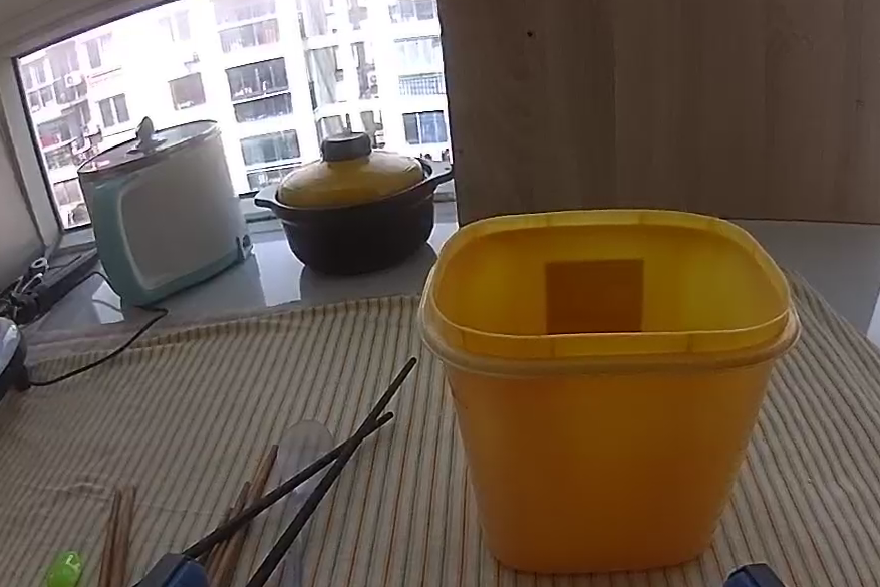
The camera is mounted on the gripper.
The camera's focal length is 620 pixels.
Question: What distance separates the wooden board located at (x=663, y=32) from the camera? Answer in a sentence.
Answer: It's 53.3 cm away.

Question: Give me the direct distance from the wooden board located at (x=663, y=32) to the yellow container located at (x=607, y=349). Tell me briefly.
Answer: 50.8 cm

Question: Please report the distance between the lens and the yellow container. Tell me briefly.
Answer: 19.4 cm from the camera.

